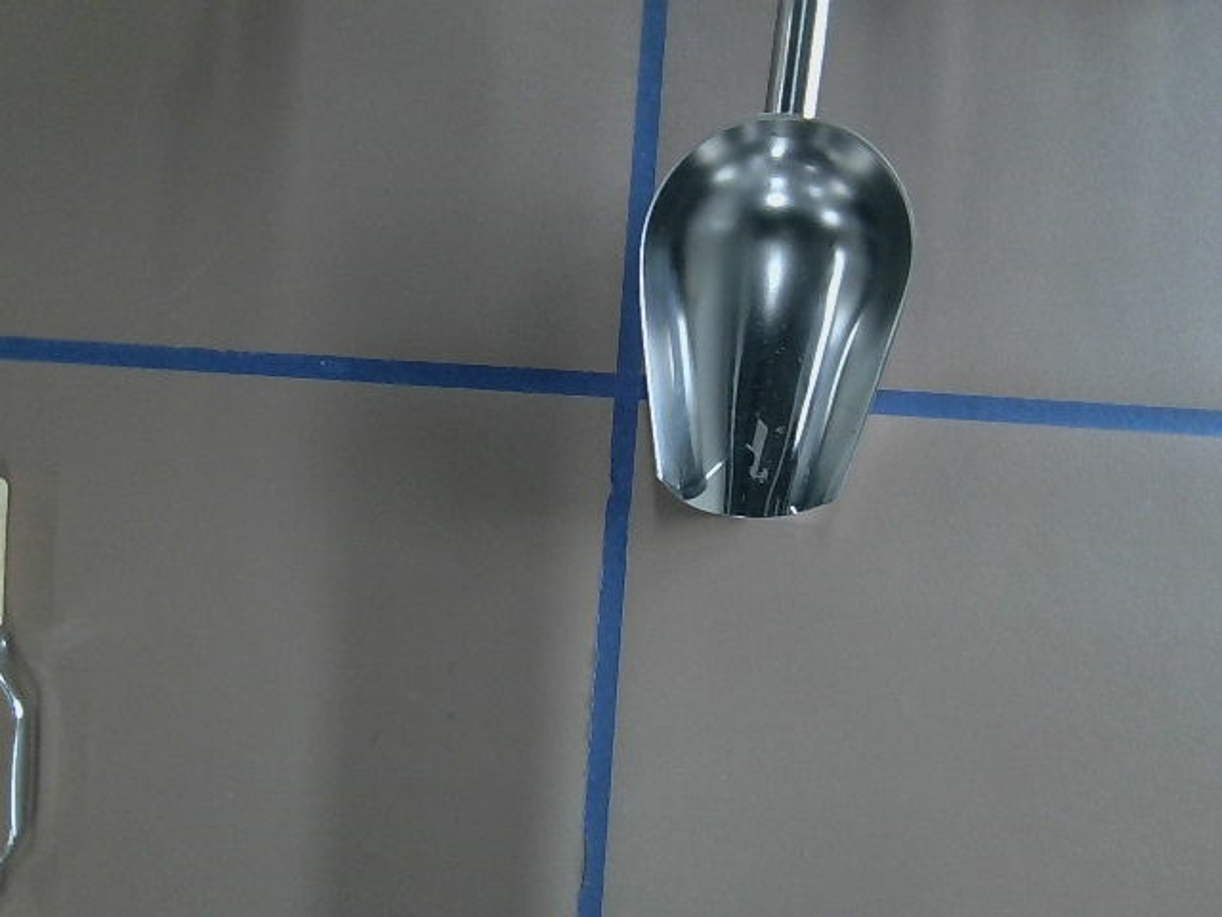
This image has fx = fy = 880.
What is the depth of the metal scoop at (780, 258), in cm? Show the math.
True size ≈ 9.5 cm
Opposite edges: (642, 258), (909, 258)
Size in the image = 909 − 642 = 267 px
Distance from the camera = focal length × true size ÷ size in the image = 880 × 9.5 ÷ 267 = 31.3 cm
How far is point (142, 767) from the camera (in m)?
0.369
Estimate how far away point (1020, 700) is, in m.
0.349
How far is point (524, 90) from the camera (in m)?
0.365
